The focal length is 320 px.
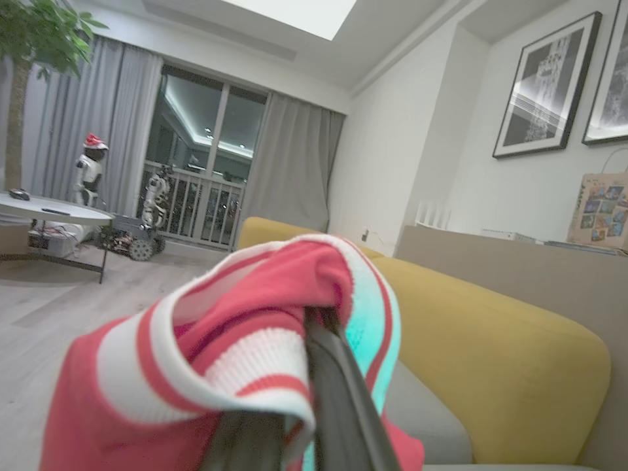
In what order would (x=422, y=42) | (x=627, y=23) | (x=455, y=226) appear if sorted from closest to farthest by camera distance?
(x=627, y=23)
(x=455, y=226)
(x=422, y=42)

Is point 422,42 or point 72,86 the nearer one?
point 422,42

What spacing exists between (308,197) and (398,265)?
2.205 m

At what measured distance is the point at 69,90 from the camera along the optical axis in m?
2.941

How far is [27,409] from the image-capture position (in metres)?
0.942

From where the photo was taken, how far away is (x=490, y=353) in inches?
35.37

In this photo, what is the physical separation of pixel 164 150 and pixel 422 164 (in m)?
2.855

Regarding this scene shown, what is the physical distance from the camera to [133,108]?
10.735 feet

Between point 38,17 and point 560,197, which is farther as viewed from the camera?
point 38,17

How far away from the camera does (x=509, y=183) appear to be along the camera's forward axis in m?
1.773

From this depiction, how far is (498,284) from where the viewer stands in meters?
1.269

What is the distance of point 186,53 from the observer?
11.164ft

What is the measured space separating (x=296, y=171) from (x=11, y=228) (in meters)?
2.527

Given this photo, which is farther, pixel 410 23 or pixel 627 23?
pixel 410 23

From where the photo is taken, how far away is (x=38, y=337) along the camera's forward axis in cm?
133.2

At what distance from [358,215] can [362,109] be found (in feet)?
4.387

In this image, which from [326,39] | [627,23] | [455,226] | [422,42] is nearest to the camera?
[627,23]

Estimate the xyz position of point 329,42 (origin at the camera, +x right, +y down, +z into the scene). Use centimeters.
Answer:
(14.7, -184.2, 311.3)

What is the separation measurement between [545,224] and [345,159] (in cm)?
227.5

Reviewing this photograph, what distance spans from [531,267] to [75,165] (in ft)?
11.942

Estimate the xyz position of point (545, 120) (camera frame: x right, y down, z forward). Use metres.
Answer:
(1.152, -0.573, 1.659)

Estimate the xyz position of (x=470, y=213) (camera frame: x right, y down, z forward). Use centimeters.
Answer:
(92.9, -13.0, 198.2)

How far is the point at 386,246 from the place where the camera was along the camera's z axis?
2221 millimetres
